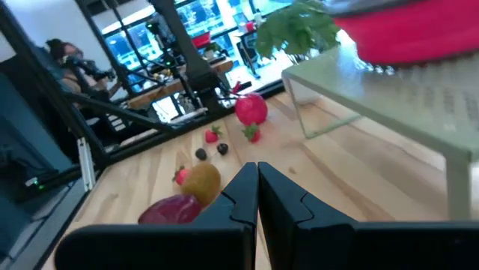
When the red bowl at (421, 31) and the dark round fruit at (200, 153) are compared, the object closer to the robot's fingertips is the red bowl.
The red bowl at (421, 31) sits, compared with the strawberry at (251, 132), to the right in the photo.
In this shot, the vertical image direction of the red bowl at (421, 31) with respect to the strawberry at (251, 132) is up.
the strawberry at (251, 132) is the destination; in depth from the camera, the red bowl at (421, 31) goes farther
